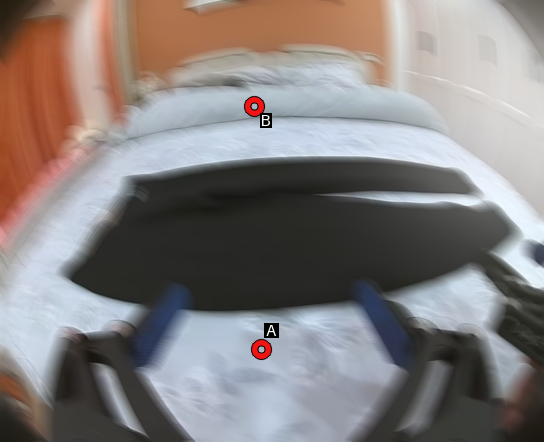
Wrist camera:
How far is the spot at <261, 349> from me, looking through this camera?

7.3 in.

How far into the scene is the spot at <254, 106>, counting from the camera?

33.6 in.

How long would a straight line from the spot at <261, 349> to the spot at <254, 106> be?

36.9 in.

